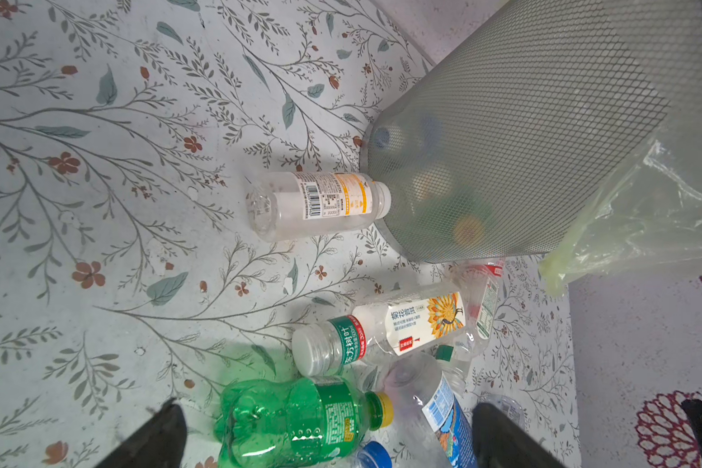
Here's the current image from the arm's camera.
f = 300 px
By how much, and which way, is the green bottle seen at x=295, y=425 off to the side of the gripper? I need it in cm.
For the green bottle seen at x=295, y=425: 2.5 cm left.
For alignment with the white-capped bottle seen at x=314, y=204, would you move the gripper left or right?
Pretty sure it's left.
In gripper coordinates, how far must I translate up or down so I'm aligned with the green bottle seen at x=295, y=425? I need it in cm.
The up/down offset of the green bottle seen at x=295, y=425 from the tool axis, in the gripper's frame, is 12.1 cm down.
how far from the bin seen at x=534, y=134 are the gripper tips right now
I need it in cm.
Around 24.4 cm, I'd say.
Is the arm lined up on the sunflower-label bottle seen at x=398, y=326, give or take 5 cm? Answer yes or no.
no
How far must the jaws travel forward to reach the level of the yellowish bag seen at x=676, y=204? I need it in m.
0.108 m ahead.
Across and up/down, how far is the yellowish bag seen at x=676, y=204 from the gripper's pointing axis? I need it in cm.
Aligning the claw with the yellowish bag seen at x=676, y=204 in the gripper frame takes 20.5 cm right and 2.9 cm up.
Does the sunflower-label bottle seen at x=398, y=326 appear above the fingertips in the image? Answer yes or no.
Yes.
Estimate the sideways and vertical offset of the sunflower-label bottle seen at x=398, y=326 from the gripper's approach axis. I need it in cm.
In the gripper's frame, pointing the fingers straight at the sunflower-label bottle seen at x=398, y=326 calls for a shift of 6.5 cm right and 10.6 cm down.
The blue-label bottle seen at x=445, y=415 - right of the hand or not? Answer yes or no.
yes
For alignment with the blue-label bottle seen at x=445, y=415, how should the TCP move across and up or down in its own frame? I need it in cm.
The sideways and vertical offset from the gripper's axis to the blue-label bottle seen at x=445, y=415 is 11.4 cm right and 18.6 cm down.
